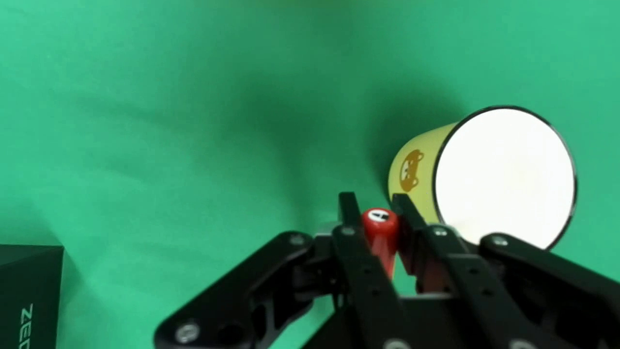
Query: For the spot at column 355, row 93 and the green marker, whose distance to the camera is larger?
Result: Not in this picture
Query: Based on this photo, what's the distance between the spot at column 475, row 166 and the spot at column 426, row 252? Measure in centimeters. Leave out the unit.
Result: 11.0
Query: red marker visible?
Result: Yes
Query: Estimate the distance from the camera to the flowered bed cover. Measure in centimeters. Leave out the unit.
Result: Not in frame
